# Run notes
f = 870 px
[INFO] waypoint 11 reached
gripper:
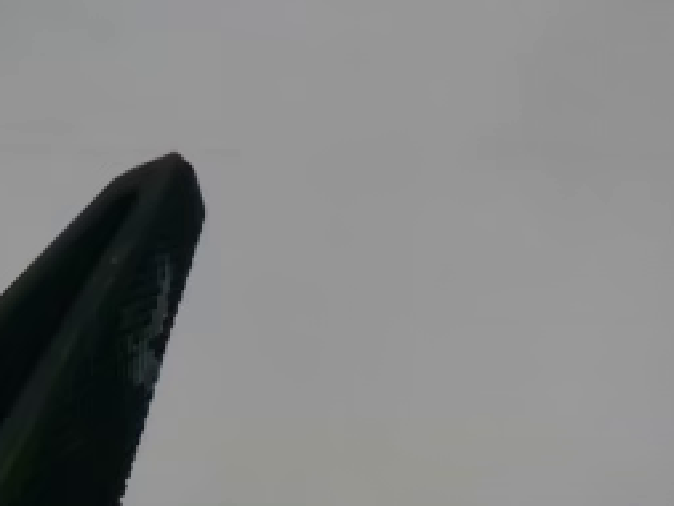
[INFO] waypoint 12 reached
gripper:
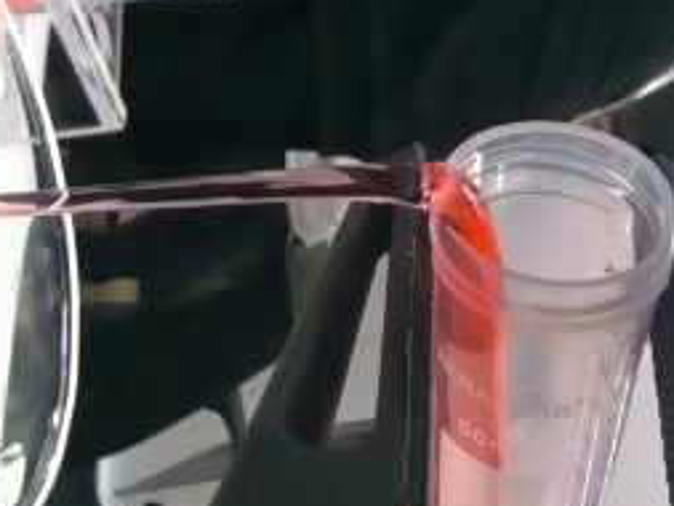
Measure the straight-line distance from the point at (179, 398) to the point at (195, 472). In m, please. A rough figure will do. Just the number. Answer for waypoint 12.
1.22

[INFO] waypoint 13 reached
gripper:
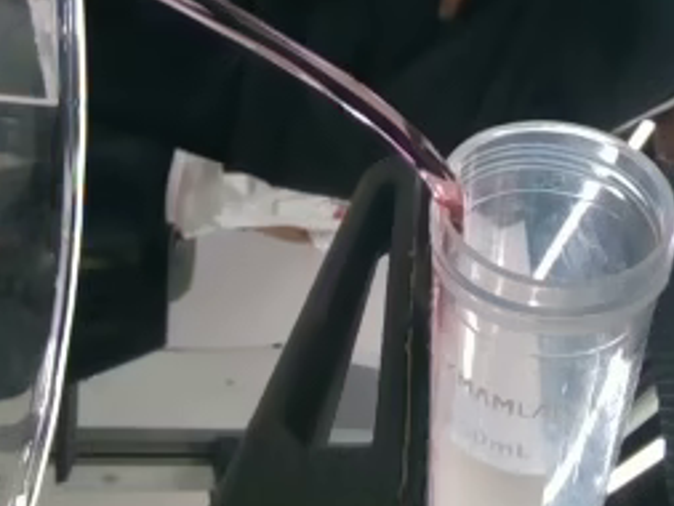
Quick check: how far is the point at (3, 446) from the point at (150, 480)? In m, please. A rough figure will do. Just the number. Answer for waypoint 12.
1.68

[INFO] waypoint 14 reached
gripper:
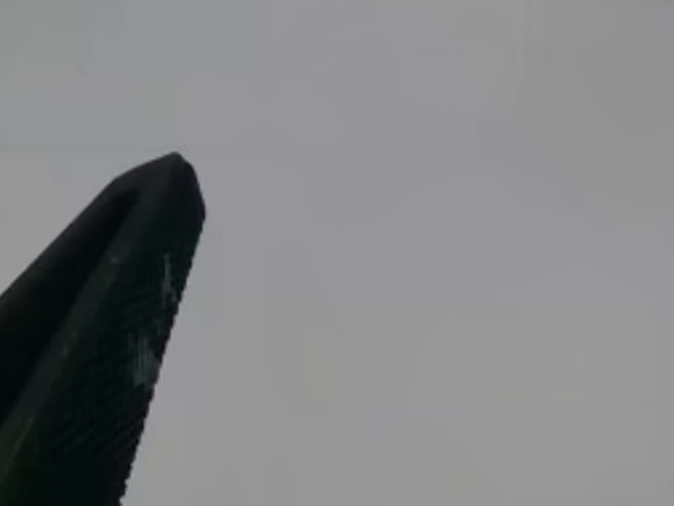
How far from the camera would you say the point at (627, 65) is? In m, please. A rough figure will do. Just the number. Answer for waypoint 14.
0.39

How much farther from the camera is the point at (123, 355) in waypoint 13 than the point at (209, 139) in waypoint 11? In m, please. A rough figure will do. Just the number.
0.42

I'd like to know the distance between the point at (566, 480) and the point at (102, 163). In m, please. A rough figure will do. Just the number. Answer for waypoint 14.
0.21

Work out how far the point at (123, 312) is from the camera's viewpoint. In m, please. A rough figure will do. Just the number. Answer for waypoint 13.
0.80

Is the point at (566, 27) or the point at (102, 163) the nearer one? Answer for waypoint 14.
point at (102, 163)

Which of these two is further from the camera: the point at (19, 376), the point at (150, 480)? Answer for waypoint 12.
point at (150, 480)

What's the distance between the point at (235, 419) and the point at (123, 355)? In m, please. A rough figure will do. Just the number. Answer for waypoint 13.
1.12

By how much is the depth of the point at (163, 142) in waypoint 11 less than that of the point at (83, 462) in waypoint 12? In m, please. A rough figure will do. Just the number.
0.46

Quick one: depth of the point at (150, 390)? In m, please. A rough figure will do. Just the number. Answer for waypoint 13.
1.90

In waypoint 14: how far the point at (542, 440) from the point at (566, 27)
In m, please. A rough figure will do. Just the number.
0.24

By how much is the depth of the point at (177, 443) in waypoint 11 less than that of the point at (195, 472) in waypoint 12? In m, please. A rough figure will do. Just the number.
1.71

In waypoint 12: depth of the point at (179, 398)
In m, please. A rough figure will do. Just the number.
0.81

